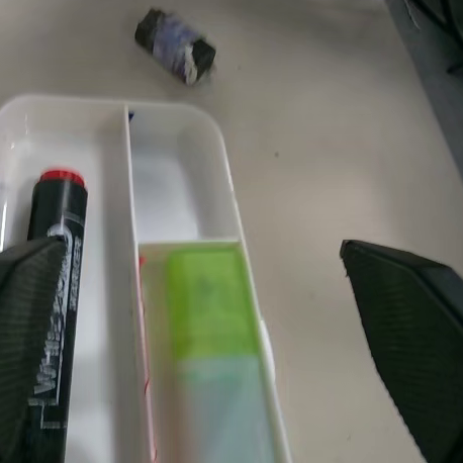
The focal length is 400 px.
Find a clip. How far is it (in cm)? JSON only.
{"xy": [175, 47], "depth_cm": 18.7}
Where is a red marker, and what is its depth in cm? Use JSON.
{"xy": [60, 204], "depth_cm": 13.6}
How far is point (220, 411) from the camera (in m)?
0.120
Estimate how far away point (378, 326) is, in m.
0.085
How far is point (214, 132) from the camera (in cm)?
17.1
